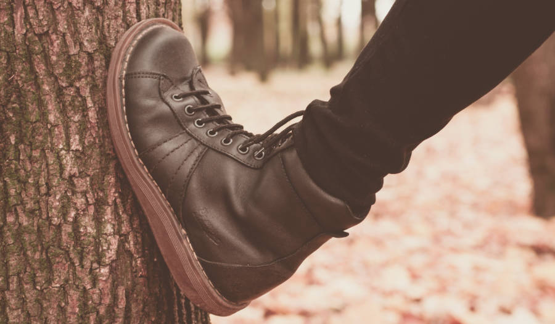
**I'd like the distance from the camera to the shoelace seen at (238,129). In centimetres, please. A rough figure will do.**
73cm

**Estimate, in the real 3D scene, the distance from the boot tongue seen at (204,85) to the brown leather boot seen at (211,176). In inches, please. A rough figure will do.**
4in

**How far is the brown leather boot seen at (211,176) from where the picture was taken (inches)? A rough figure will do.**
27in

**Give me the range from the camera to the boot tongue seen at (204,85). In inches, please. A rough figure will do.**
30in

